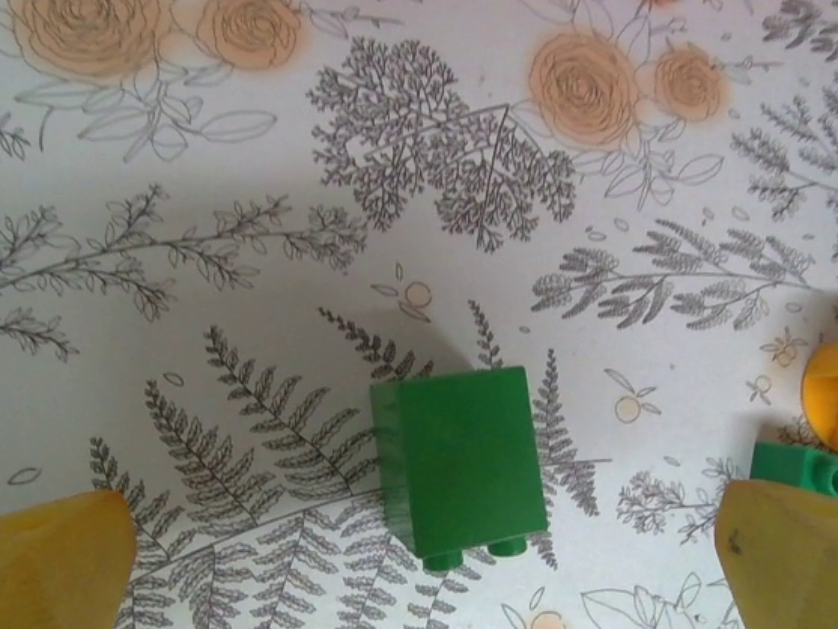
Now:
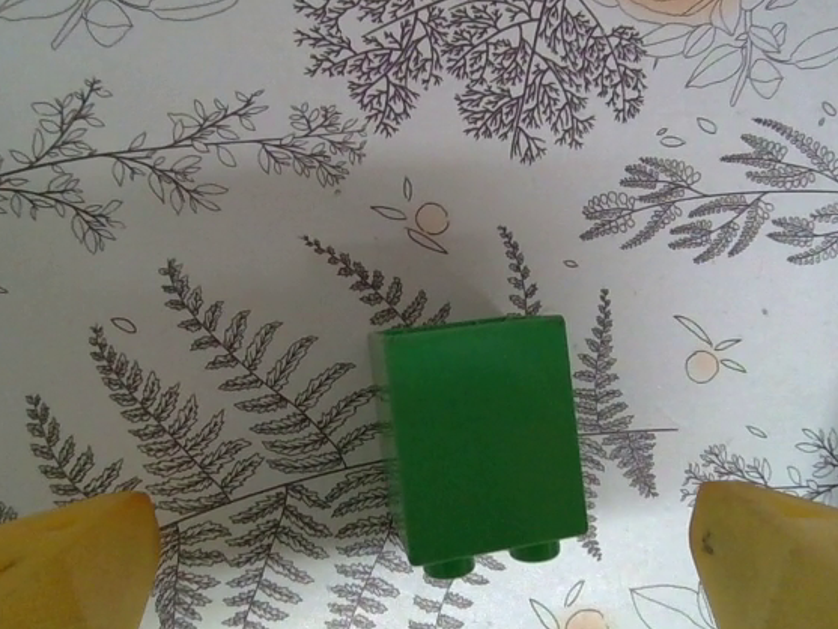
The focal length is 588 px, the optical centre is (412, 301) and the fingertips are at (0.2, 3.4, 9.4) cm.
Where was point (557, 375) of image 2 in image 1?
[522, 412]
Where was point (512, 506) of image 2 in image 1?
[491, 510]
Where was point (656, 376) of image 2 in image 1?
[593, 418]
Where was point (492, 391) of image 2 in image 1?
[474, 423]
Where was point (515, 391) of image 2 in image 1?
[491, 423]
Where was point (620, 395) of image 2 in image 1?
[566, 432]
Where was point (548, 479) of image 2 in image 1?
[517, 489]
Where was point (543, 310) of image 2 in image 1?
[506, 364]
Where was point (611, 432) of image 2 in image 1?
[560, 463]
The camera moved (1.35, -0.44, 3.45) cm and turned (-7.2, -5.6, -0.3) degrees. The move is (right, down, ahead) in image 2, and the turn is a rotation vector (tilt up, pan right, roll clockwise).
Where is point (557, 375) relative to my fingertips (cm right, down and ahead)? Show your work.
Same point in image 1: (522, 412)
Lens distortion: small
Corrected for the turn = (522, 412) rotated by (7.2, 5.6, 0.3) degrees = (580, 339)
Disparity in y = 339 - 375 = -36 px
Pixels from centre = 339 - 301 = 38 px
Depth = (focal length * move down - pixels from centre * move ahead) / disparity = (588 * (-0.44) - 38 * 3.45) / (-36) = (-258.72 - 131.1) / (-36) = -389.82 / (-36) = 10.8 cm
Right of the camera = (x - centre x) * depth / focal length = (557 - 412) * 10.8 / 588 = 2.7 cm
Down from the camera = (y - centre y) * depth / focal length = (375 - 301) * 10.8 / 588 = 1.4 cm
Offset = (right, down, depth) - fingertips = (2.7, 1.4, 10.8) - (0.2, 3.4, 9.4) = (2.5, -2.0, 1.4) cm
Would closing now pinch that exact spot? no
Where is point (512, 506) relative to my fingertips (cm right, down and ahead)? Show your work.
Same point in image 1: (491, 510)
Lens distortion: small
Corrected for the turn = (491, 510) rotated by (7.2, 5.6, 0.3) degrees = (546, 433)
Disparity in y = 433 - 506 = -73 px
Pixels from centre = 433 - 301 = 132 px
Depth = (focal length * move down - pixels from centre * move ahead) / disparity = (588 * (-0.44) - 132 * 3.45) / (-73) = (-258.72 - 455.4) / (-73) = -714.12 / (-73) = 9.8 cm
Right of the camera = (x - centre x) * depth / focal length = (512 - 412) * 9.8 / 588 = 1.7 cm
Down from the camera = (y - centre y) * depth / focal length = (506 - 301) * 9.8 / 588 = 3.4 cm
Offset = (right, down, depth) - fingertips = (1.7, 3.4, 9.8) - (0.2, 3.4, 9.4) = (1.5, 0.0, 0.4) cm
Would closing now pinch that exact spot? yes
